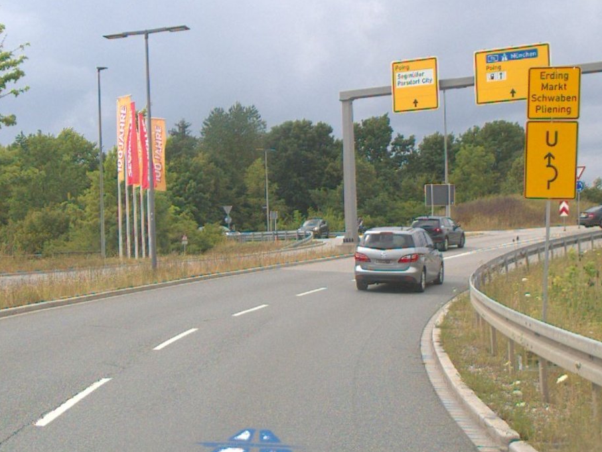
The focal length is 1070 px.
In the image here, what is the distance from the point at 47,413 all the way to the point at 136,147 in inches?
1824

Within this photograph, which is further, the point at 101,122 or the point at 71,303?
the point at 101,122

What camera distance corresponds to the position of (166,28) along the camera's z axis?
30312 millimetres

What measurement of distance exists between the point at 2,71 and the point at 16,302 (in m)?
21.0

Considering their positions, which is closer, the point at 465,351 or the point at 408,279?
the point at 465,351

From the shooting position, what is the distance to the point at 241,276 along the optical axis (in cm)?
3230

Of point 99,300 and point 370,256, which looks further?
point 370,256

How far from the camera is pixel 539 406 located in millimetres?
9910

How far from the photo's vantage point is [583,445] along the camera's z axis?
7.82 meters

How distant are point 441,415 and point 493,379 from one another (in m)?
1.78

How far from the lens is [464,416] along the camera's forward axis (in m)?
9.86

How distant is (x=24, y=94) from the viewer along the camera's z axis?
40.5 metres

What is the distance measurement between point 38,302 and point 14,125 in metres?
23.9

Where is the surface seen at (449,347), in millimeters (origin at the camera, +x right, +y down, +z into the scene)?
(1913, 1504, 14148)

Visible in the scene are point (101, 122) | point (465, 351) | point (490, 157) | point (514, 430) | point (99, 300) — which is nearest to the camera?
point (514, 430)

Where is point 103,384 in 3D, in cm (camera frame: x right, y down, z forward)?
(-209, 159, 1118)

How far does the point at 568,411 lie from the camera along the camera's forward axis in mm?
8807

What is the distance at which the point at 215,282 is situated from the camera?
29.4 m

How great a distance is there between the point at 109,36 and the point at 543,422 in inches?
953

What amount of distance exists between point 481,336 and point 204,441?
26.6ft

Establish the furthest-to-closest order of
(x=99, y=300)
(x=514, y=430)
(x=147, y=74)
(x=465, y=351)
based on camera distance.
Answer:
(x=147, y=74), (x=99, y=300), (x=465, y=351), (x=514, y=430)

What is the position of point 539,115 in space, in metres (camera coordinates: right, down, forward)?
(2.82, -1.24, 13.16)

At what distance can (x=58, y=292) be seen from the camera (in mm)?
23321
